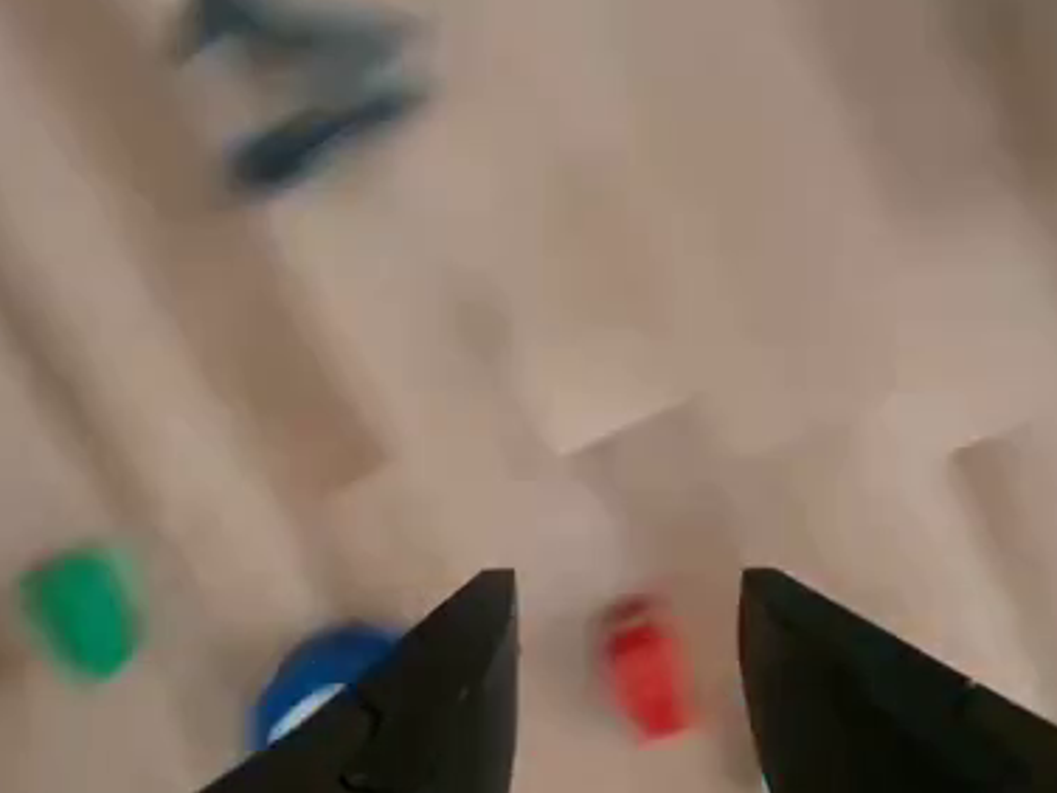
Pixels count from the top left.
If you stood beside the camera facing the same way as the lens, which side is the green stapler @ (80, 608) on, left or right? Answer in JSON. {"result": "left"}
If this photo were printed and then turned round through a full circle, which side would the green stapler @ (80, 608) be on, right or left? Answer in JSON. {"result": "left"}
